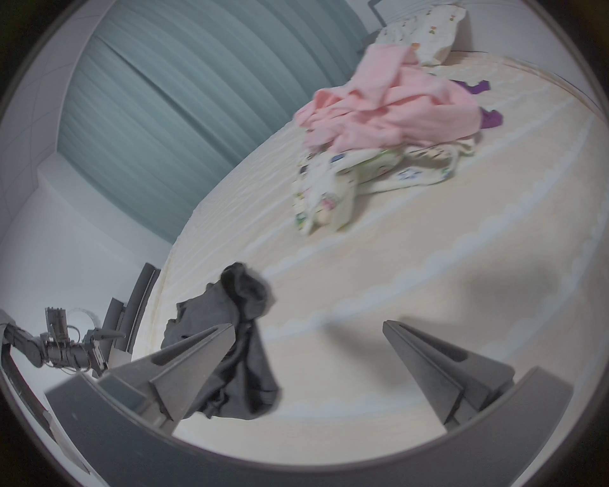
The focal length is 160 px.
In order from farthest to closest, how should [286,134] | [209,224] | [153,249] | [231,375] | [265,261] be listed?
[153,249] → [286,134] → [209,224] → [265,261] → [231,375]

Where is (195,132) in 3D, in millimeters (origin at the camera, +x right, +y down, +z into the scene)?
(-968, -992, 1121)

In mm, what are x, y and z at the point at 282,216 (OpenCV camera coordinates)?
(-37, -48, 278)

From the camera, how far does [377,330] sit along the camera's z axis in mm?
110

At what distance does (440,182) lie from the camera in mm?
134

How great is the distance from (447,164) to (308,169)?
16.6 cm

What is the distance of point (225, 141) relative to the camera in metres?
1.233

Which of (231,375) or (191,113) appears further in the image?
(191,113)

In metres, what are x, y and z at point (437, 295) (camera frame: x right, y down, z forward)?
(0.096, 0.037, 0.095)

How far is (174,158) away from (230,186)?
1.165 meters

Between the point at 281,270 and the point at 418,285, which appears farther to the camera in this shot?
the point at 281,270

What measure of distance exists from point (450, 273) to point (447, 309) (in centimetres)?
2.7

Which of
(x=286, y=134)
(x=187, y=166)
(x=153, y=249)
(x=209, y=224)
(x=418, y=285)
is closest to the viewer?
(x=418, y=285)

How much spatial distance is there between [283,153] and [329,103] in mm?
341

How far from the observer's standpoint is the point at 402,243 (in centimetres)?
13.3

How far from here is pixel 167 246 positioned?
79.96 inches

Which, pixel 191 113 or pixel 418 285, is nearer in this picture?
pixel 418 285

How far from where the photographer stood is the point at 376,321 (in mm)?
114

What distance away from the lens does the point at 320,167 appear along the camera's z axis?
184mm

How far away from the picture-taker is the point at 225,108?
102.8cm

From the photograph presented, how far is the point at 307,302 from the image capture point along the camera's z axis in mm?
159

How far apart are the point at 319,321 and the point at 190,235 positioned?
88.6cm

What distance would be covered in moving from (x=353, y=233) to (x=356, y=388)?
141 mm
